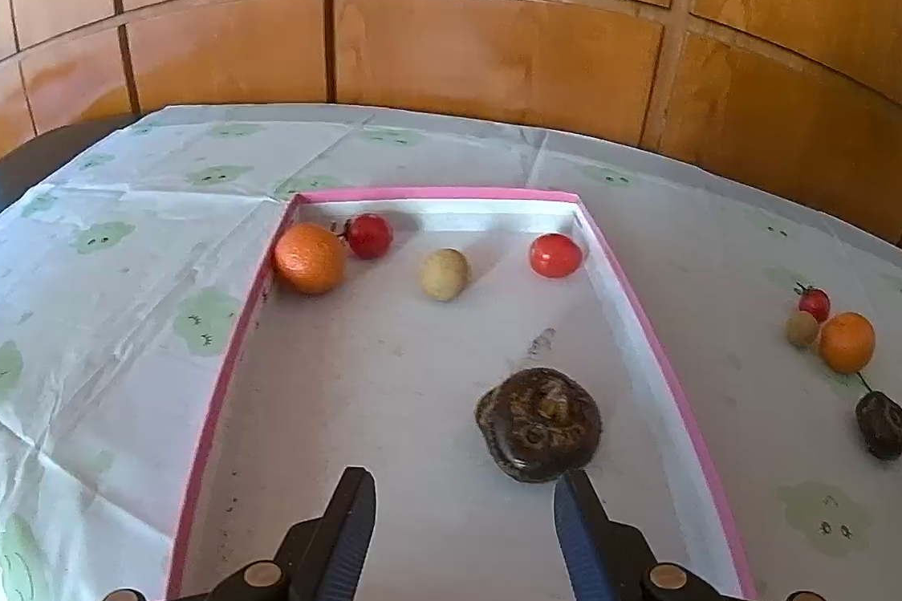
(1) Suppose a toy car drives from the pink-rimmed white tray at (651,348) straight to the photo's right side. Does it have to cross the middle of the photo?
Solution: No.
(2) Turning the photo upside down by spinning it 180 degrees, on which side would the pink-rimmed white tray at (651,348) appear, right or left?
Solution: Left.
